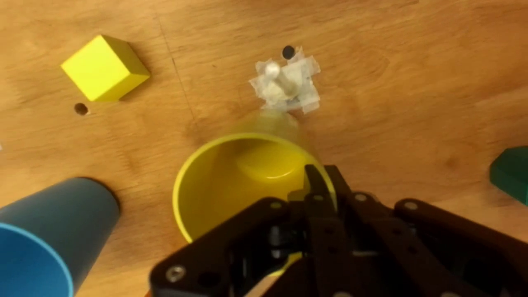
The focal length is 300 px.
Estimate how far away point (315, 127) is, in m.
0.228
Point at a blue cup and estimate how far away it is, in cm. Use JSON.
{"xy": [57, 224], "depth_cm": 18.5}
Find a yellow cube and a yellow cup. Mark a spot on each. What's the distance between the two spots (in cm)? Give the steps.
Yellow cube: at (105, 69), depth ≈ 18.8 cm
Yellow cup: at (244, 168), depth ≈ 21.2 cm
Difference across the image ≈ 10.6 cm
Depth difference = 21.2 − 18.8 = 2.4 cm
Straight-line distance = √(difference across the image² + depth difference²) = √(10.6² + 2.4²) = 10.9 cm
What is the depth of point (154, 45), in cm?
21.1
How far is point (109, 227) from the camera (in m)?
0.235
